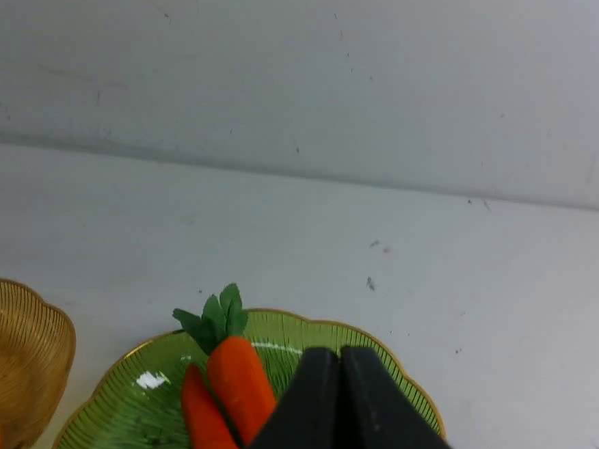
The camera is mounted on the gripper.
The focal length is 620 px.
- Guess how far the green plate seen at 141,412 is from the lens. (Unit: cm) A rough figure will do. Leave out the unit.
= 43
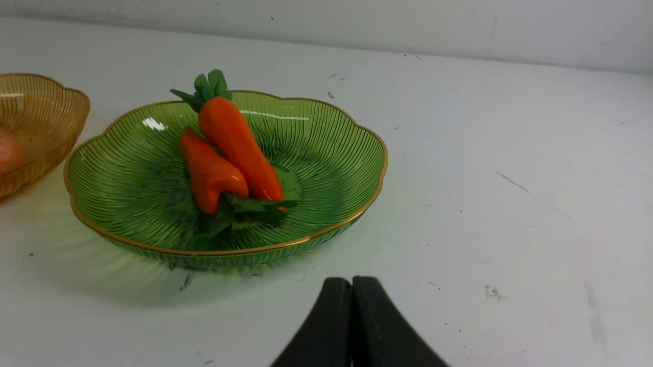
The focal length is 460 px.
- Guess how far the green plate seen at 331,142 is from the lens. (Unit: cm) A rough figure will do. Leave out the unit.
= 43
